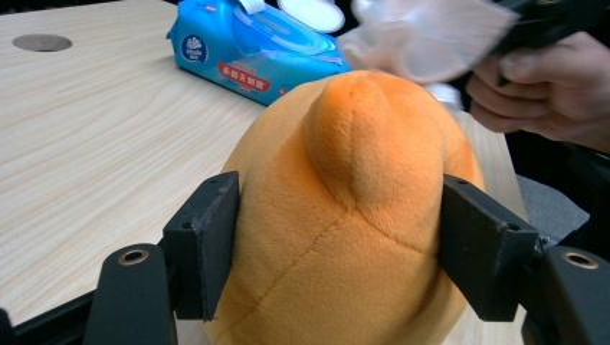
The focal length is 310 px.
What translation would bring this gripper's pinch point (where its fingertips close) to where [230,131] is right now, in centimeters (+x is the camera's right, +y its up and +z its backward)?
(-7.7, 4.5, -16.9)

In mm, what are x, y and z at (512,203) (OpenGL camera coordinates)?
(199, -29, -297)

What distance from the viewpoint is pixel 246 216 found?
8.5 centimetres

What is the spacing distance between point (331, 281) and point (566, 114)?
0.734 ft

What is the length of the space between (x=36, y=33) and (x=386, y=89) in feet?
1.412

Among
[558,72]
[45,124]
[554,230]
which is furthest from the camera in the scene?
[554,230]

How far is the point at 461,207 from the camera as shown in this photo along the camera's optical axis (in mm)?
80

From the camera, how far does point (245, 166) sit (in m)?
0.095

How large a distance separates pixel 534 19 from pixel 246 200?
0.560 ft

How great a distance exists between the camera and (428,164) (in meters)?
0.081

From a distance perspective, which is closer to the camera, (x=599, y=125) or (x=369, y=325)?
(x=369, y=325)

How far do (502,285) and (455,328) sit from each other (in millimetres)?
139

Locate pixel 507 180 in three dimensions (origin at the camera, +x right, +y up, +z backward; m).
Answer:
(0.214, -0.008, -0.329)

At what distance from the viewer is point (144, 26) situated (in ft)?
1.390

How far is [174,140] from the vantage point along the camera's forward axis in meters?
0.256

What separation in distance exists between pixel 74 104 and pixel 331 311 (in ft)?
0.956

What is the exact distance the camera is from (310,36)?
350 mm

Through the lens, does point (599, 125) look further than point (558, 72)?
Yes

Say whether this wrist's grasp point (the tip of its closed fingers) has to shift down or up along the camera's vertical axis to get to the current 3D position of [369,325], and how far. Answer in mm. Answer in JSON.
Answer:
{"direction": "down", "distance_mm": 30}

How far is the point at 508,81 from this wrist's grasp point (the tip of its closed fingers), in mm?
138

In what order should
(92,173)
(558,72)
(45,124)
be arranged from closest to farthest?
1. (558,72)
2. (92,173)
3. (45,124)

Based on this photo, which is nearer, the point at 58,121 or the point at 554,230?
the point at 58,121

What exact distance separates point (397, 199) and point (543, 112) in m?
0.201

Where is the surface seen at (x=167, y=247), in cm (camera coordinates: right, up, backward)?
(-2.9, -1.6, -6.6)

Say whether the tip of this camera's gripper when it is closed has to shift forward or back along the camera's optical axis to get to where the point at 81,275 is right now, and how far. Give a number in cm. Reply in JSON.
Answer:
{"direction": "forward", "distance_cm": 4.5}

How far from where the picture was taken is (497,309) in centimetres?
7.1

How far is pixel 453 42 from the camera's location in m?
0.132
